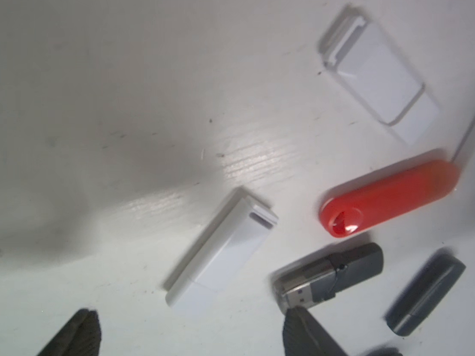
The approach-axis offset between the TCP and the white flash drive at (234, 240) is 2.7 centimetres.
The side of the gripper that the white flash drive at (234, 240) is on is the right.
